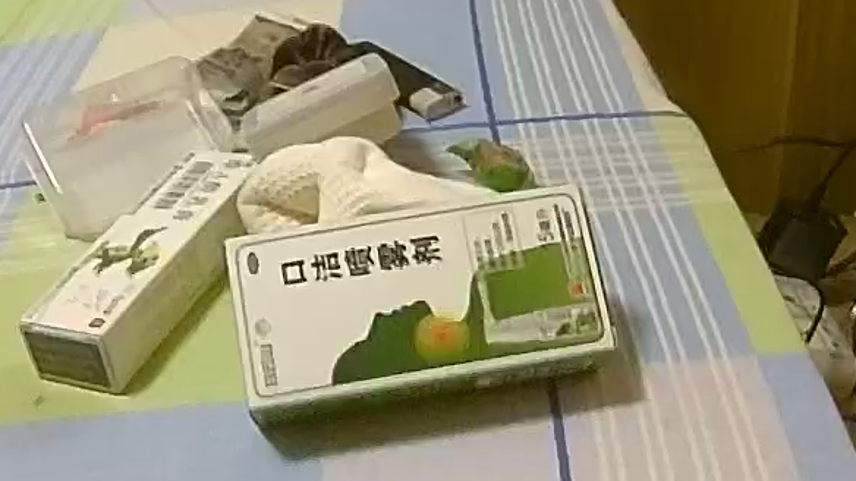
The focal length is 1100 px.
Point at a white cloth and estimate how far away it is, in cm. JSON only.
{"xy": [333, 178], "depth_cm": 39.2}
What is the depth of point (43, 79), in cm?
60.0
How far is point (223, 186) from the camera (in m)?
0.435
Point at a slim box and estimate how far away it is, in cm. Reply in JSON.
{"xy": [142, 289], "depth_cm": 38.5}
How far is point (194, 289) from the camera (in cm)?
41.6
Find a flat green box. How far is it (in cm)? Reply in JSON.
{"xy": [424, 305], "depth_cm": 33.9}
